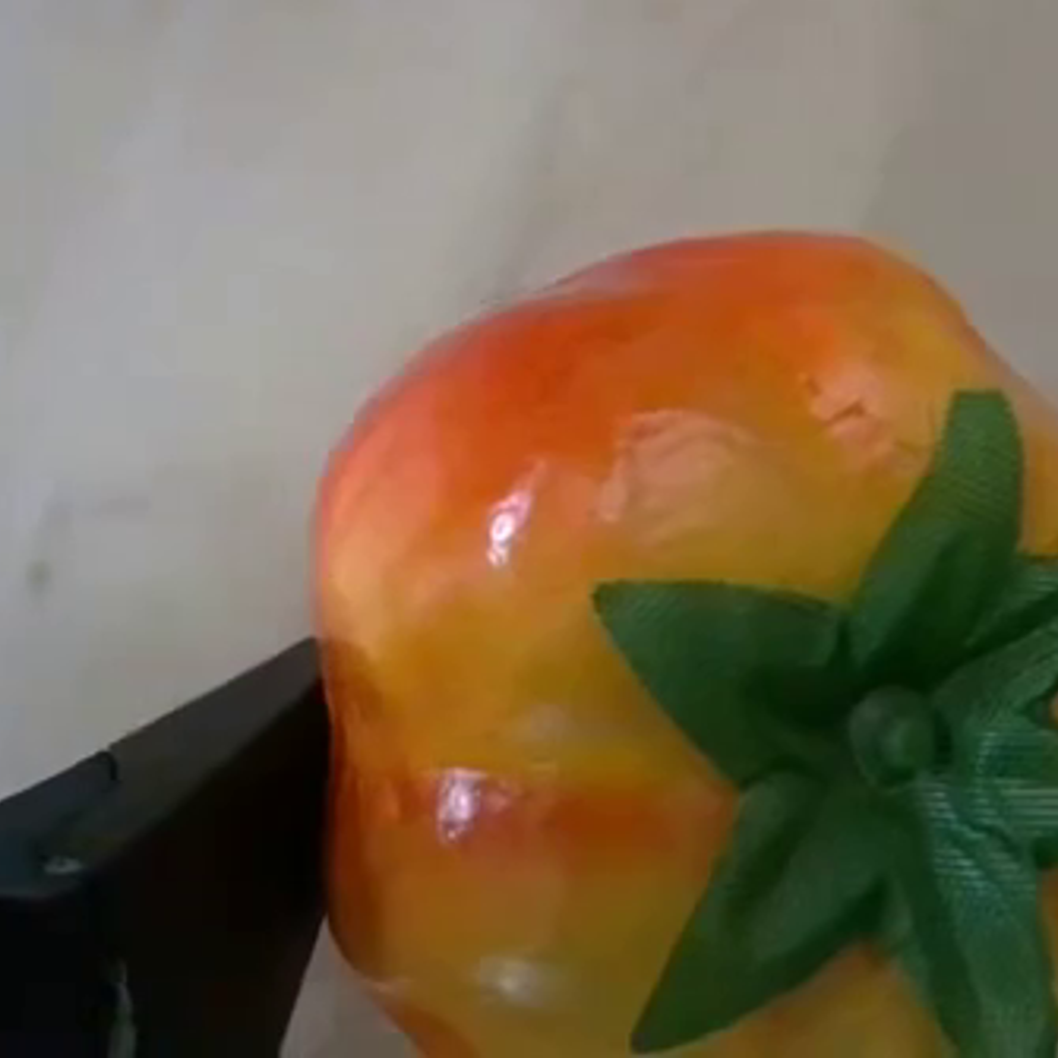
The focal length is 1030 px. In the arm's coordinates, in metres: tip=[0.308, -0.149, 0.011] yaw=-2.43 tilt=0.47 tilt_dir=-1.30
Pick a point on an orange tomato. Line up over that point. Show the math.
Orange tomato: at (667, 427)
Going straight down, the gripper lands at: (685, 677)
Error right in the image ≈ -0.013 m
Error up in the image ≈ 0.022 m
Image right, in the arm's axes = (cos(yaw), sin(yaw)) = (cos(-2.43), sin(-2.43)) = (-0.757, -0.653)
Image up, in the arm's axes = (-sin(yaw), cos(yaw)) = (0.653, -0.757)
Move = error right × image right + error up × image up = -0.013 × (-0.757, -0.653) + 0.022 × (0.653, -0.757) = (0.024, -0.008) m
Goal = tip + move = (0.308, -0.149) + (0.024, -0.008) = (0.332, -0.157) m
Distance to move = √(0.024² + (-0.008)²) = 0.025 m
Already lined up (within 0.02 m)? 0.025 ≥ 0.02, so no
